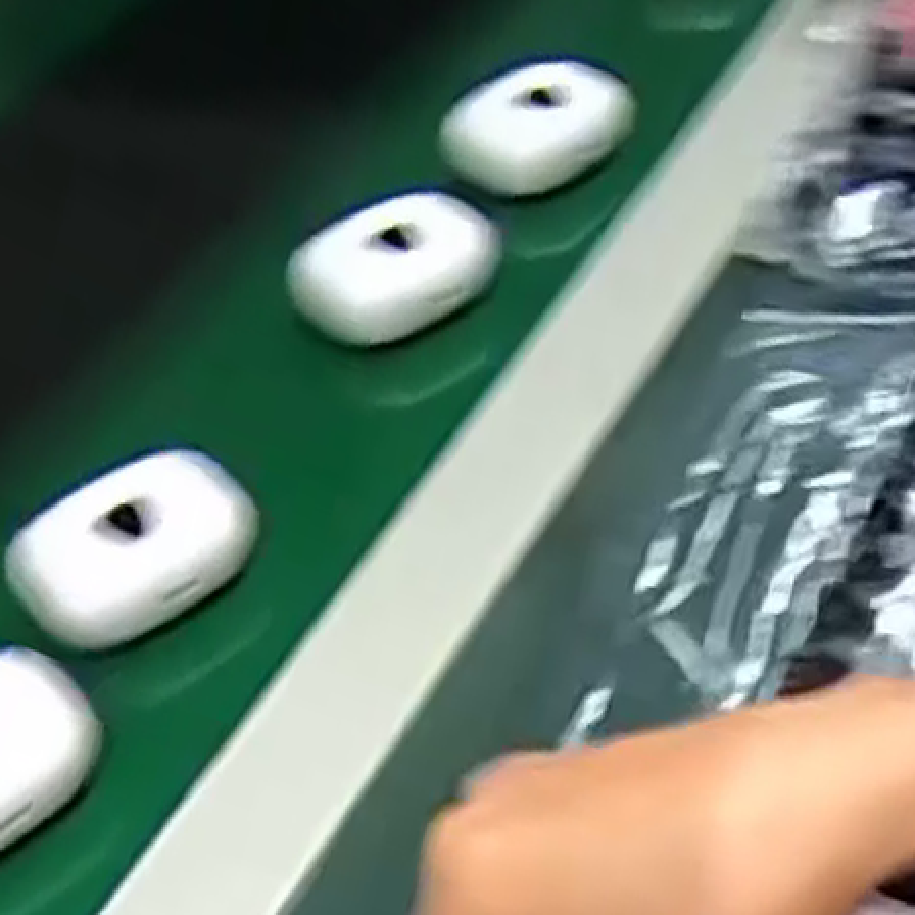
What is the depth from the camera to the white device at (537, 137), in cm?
56.5
